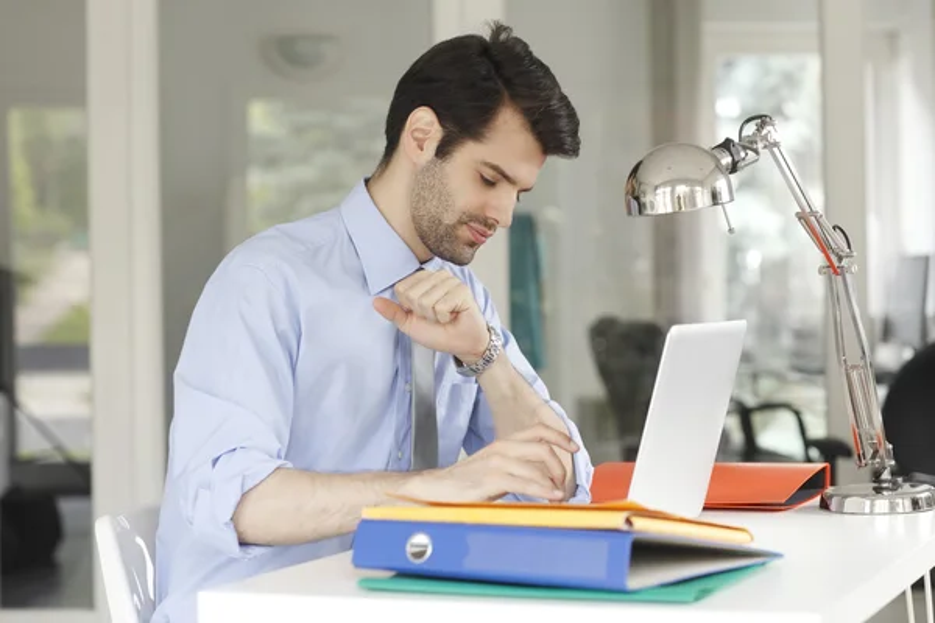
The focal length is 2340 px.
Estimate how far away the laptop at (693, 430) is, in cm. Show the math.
Opposite edges: (712, 321), (666, 511)
True size ≈ 26.8 cm
Size in the image = √((712 - 666)² + (511 - 321)²) = 195 px
Depth = focal length · true size / size in the image = 2340 · 26.8 / 195 = 321.6 cm
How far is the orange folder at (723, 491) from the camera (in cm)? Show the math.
Opposite edges: (591, 487), (828, 487)
True size ≈ 36.1 cm
Size in the image = 828 - 591 = 237 px
Depth = focal length · true size / size in the image = 2340 · 36.1 / 237 = 356.4 cm
